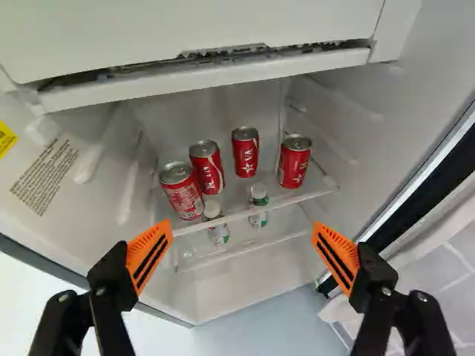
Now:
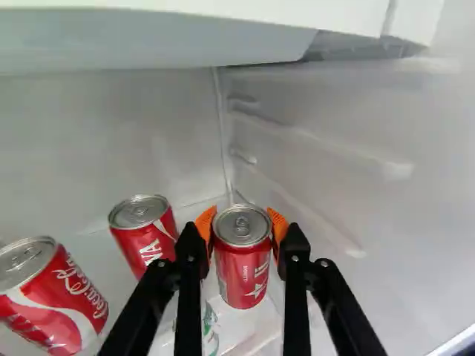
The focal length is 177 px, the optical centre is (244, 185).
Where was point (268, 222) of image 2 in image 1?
[310, 142]
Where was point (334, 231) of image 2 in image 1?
[345, 152]
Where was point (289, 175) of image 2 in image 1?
[326, 120]
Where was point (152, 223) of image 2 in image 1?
[252, 139]
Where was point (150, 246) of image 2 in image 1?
[249, 151]
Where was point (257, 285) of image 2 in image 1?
[299, 175]
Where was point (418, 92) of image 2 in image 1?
[388, 81]
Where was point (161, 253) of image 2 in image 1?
[252, 156]
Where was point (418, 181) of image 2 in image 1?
[382, 122]
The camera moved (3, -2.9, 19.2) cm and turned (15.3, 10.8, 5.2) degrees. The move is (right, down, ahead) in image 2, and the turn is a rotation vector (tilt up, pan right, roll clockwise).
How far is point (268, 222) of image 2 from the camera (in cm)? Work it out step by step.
In image 1: (310, 142)
Lens distortion: small
With the camera's turn undone = (310, 142) rotated by (-15.3, -10.8, -5.2) degrees = (271, 187)
Parallax in y = 187 - 222 = -35 px
Pixels from centre = 187 - 185 = 2 px
Depth = (focal length × move down - pixels from centre × move ahead) / parallax = (177 × (-2.9) - 2 × 19.2) / (-35) = (-513.3 - 38.4) / (-35) = -551.7 / (-35) = 15.8 cm
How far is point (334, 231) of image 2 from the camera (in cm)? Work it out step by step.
In image 1: (345, 152)
Lens distortion: small
With the camera's turn undone = (345, 152) rotated by (-15.3, -10.8, -5.2) degrees = (302, 194)
Parallax in y = 194 - 231 = -37 px
Pixels from centre = 194 - 185 = 9 px
Depth = (focal length × move down - pixels from centre × move ahead) / parallax = (177 × (-2.9) - 9 × 19.2) / (-37) = (-513.3 - 172.8) / (-37) = -686.1 / (-37) = 18.5 cm
